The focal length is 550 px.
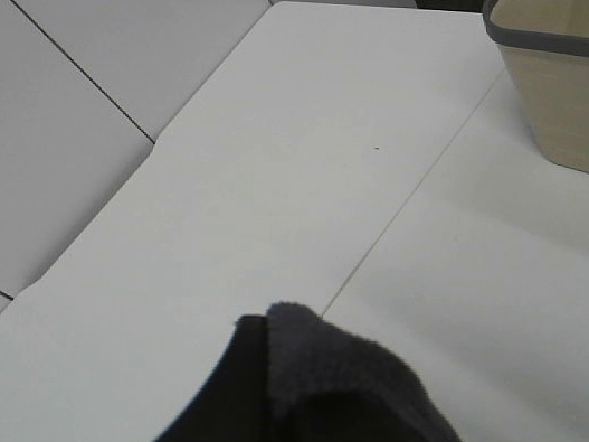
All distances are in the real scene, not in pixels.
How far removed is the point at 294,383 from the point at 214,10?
1148 millimetres

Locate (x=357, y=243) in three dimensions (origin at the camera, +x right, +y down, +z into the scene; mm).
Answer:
(82, 29, 725)

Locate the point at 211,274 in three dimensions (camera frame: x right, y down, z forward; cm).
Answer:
(-12.4, 8.1, 82.5)

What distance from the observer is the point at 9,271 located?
39.96 inches

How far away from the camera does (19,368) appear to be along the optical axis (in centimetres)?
92.4

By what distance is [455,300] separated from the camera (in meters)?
0.616

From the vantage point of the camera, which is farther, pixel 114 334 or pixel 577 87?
pixel 114 334

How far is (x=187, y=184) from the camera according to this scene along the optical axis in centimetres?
98.8

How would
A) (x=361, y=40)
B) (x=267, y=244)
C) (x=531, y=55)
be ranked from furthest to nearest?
(x=361, y=40) > (x=267, y=244) > (x=531, y=55)

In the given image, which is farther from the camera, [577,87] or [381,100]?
[381,100]

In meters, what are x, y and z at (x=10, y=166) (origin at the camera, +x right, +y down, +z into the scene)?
(-0.499, -0.096, 0.954)

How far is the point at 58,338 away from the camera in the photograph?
0.918m

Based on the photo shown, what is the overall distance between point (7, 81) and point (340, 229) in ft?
2.025

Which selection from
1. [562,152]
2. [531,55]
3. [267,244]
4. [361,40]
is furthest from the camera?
[361,40]

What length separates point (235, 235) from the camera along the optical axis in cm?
84.9

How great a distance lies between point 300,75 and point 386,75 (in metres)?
0.182

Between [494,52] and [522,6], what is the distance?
242 mm

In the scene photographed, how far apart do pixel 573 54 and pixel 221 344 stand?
0.523 meters

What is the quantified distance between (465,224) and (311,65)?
18.76 inches

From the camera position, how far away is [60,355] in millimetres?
893

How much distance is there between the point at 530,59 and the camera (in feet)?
1.706

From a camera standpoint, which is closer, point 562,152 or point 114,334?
point 562,152

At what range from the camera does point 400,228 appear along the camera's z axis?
0.703 metres
